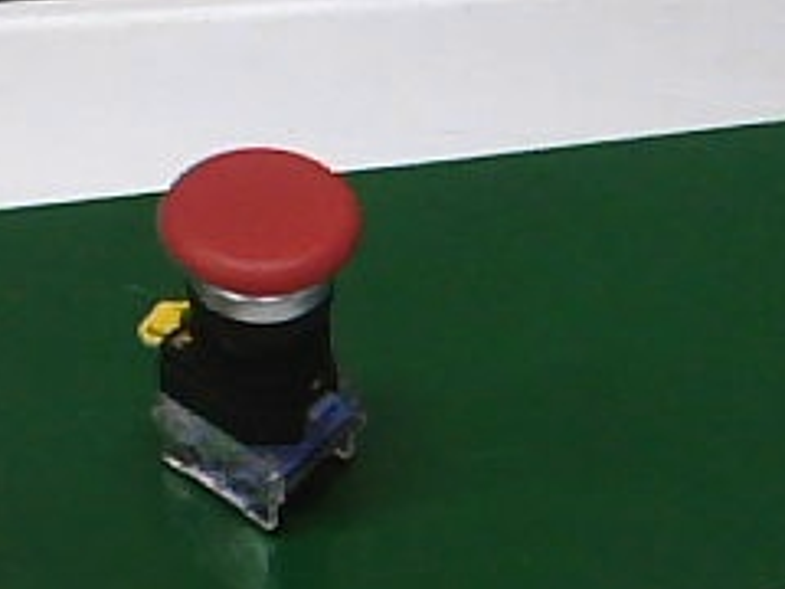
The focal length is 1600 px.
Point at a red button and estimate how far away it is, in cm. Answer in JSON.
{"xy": [256, 220], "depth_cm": 29.4}
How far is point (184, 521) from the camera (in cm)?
34.8
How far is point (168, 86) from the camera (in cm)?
54.6
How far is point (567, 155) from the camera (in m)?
0.429
